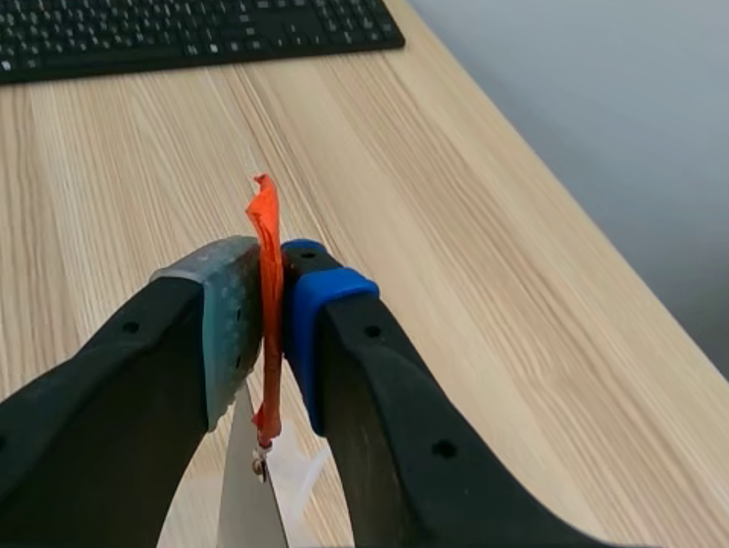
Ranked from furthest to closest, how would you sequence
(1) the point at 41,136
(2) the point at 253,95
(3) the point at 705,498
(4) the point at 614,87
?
(4) the point at 614,87
(2) the point at 253,95
(1) the point at 41,136
(3) the point at 705,498

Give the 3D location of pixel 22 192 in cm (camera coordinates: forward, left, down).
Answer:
(39.5, 23.7, -5.6)

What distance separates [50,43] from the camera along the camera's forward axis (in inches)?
18.37

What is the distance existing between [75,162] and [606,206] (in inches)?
26.06

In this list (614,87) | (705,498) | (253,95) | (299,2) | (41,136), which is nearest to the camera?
(705,498)

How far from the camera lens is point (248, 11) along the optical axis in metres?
0.54

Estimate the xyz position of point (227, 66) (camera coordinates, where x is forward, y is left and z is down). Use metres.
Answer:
(0.514, 0.121, -0.184)

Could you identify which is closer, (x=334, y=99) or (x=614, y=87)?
(x=334, y=99)

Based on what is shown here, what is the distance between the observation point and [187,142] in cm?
45.2

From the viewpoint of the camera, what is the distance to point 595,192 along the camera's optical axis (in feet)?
2.62

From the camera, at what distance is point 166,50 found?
0.49m

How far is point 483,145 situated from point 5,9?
0.43 metres

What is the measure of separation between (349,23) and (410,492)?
56.8cm

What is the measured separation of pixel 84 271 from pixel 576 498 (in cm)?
32.7

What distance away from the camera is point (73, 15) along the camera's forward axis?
0.49 metres

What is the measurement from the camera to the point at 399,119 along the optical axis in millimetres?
517

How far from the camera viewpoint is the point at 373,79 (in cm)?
54.2

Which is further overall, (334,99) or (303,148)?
(334,99)

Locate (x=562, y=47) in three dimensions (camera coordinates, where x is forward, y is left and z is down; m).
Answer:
(0.671, -0.222, -0.255)

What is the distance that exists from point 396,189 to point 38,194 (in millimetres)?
261

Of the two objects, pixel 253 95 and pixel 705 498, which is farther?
pixel 253 95

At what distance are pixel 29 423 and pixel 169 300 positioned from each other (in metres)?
0.03

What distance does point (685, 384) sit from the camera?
41.4cm
